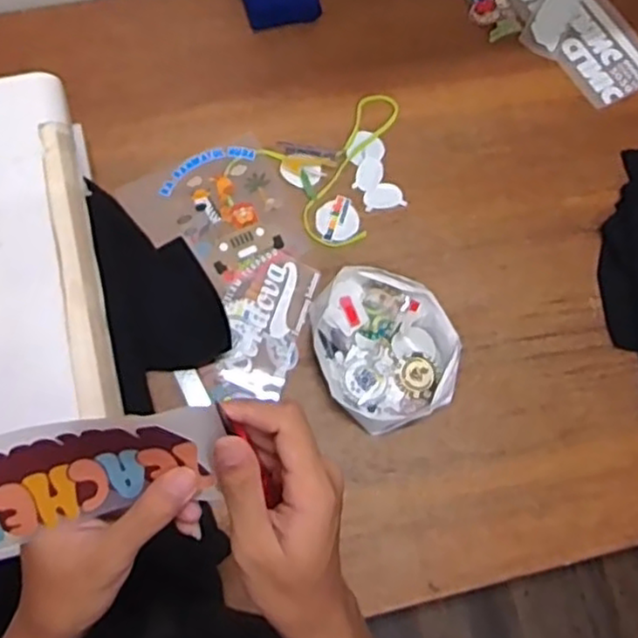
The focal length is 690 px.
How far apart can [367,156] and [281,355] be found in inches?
12.11

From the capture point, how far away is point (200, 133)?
3.079 feet

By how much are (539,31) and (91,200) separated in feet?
2.395

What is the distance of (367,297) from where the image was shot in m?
0.882

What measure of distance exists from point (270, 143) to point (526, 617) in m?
1.211

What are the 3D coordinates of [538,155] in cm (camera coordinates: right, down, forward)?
(30.8, -23.2, 98.8)

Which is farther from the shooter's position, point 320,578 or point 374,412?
point 374,412

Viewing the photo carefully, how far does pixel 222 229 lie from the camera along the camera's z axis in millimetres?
902

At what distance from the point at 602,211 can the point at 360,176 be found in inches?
13.27

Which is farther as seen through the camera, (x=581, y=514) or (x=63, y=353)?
(x=581, y=514)

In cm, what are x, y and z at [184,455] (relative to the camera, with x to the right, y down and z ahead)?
(-6.9, 7.0, 35.2)

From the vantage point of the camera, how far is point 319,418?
870 millimetres

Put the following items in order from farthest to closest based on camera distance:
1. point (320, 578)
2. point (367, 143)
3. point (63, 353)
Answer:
point (367, 143), point (63, 353), point (320, 578)

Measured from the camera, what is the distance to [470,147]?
979 mm

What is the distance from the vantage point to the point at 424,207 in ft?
3.113

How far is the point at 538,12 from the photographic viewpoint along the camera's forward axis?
1.062m

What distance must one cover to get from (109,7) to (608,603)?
5.233 ft

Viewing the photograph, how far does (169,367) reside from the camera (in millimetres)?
809

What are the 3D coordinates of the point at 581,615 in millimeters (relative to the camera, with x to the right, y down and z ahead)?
(579, 656, 1614)

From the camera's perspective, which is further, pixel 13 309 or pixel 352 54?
pixel 352 54

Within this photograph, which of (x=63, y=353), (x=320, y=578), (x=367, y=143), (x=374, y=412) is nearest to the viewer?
(x=320, y=578)

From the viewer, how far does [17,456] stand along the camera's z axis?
33.2 centimetres

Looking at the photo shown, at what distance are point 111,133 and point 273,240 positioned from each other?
0.905ft
